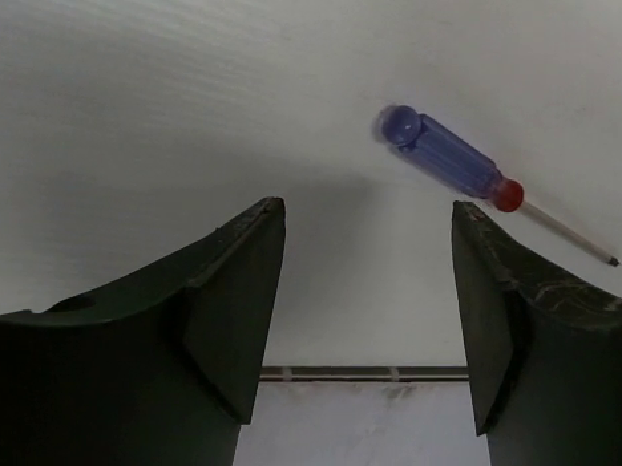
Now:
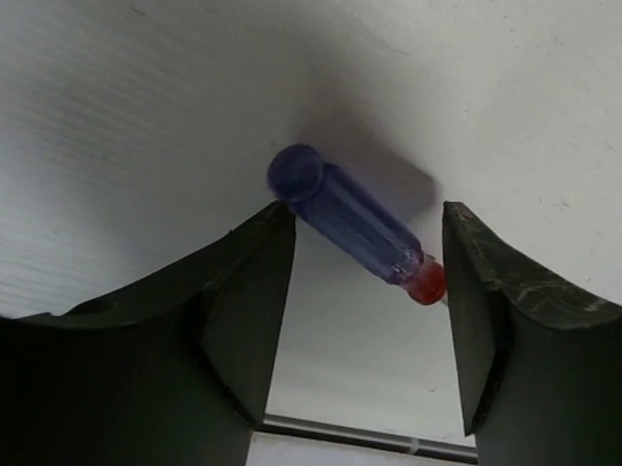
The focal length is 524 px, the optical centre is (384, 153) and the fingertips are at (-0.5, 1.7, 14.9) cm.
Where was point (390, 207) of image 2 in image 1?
[468, 140]
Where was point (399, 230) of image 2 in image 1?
[482, 156]
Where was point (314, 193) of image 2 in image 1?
[421, 131]
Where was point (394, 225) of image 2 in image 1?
[477, 152]
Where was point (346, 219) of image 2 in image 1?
[440, 150]
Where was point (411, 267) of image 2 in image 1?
[495, 182]
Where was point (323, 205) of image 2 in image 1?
[422, 142]
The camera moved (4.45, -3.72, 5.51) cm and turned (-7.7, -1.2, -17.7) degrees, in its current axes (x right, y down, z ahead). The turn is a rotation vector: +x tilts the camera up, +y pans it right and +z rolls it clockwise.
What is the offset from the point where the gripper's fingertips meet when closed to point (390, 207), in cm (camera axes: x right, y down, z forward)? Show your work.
In image 1: (468, 140)
Lens distortion: small
With the camera's turn undone = (468, 140) rotated by (7.7, 1.2, 17.7) degrees = (491, 98)
Parallax in y = 98 - 207 = -109 px
Pixels from centre = 98 - 153 = -55 px
Depth = (focal length * move down - pixels from centre * move ahead) / parallax = (524 * (-3.72) - (-55) * 5.51) / (-109) = (-1949.28 - (-303.05)) / (-109) = -1646.23 / (-109) = 15.1 cm
Right of the camera = (x - centre x) * depth / focal length = (390 - 384) * 15.1 / 524 = 0.2 cm
Down from the camera = (y - centre y) * depth / focal length = (207 - 153) * 15.1 / 524 = 1.6 cm
From the fingertips = (right, down, depth) - fingertips = (0.2, 1.6, 15.1) - (-0.5, 1.7, 14.9) = (0.7, -0.1, 0.2) cm
Between the fingers? yes
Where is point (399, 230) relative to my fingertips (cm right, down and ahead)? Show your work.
In image 1: (482, 156)
Lens distortion: small
With the camera's turn undone = (482, 156) rotated by (7.7, 1.2, 17.7) degrees = (499, 118)
Parallax in y = 118 - 230 = -112 px
Pixels from centre = 118 - 153 = -35 px
Depth = (focal length * move down - pixels from centre * move ahead) / parallax = (524 * (-3.72) - (-35) * 5.51) / (-112) = (-1949.28 - (-192.85)) / (-112) = -1756.43 / (-112) = 15.7 cm
Right of the camera = (x - centre x) * depth / focal length = (399 - 384) * 15.7 / 524 = 0.4 cm
Down from the camera = (y - centre y) * depth / focal length = (230 - 153) * 15.7 / 524 = 2.3 cm
From the fingertips = (right, down, depth) - fingertips = (0.4, 2.3, 15.7) - (-0.5, 1.7, 14.9) = (0.9, 0.6, 0.8) cm
Between the fingers? yes
